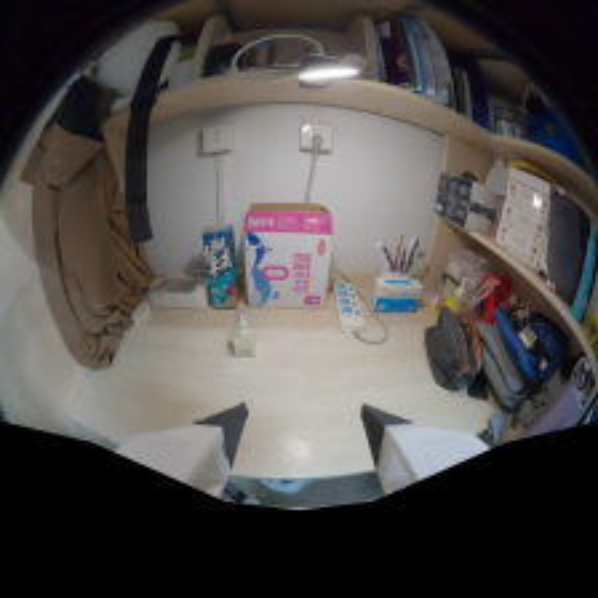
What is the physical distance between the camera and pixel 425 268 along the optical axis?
762 millimetres

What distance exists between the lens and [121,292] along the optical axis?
50.3cm

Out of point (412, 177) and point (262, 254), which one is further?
point (412, 177)

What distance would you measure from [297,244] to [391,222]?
378mm

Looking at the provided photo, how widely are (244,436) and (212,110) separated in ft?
2.778

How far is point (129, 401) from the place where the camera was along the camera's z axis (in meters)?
0.363

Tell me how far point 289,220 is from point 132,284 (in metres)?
0.480

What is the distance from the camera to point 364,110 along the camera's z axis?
514 mm

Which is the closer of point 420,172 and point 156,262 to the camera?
point 420,172

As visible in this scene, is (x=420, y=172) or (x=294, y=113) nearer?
(x=294, y=113)

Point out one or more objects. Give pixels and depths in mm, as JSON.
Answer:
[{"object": "pink box", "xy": [289, 254], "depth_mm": 587}]

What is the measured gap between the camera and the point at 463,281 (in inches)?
22.21

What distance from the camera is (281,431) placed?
366 millimetres

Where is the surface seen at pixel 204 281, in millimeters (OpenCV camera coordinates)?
(-293, -59, 679)

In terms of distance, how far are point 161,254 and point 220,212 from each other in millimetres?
284

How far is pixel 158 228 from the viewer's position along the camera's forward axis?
26.78 inches

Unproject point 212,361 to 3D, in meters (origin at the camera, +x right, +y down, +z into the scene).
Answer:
(-0.197, 0.139, 0.493)

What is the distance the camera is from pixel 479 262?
58.4 cm
